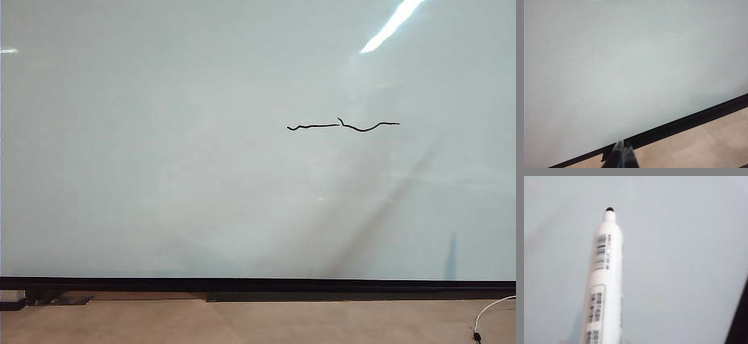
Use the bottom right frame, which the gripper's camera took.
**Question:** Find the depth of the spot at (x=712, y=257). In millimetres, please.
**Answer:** Approximately 345 mm.

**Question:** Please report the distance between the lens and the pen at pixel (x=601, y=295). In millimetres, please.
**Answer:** Approximately 107 mm.

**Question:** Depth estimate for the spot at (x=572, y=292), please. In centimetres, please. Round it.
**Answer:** Approximately 37 cm.

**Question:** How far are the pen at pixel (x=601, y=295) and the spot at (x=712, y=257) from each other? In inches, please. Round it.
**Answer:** Approximately 10 in.

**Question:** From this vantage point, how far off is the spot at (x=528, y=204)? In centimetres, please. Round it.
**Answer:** Approximately 31 cm.

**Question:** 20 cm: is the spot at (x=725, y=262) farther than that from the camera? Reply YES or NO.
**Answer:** YES.

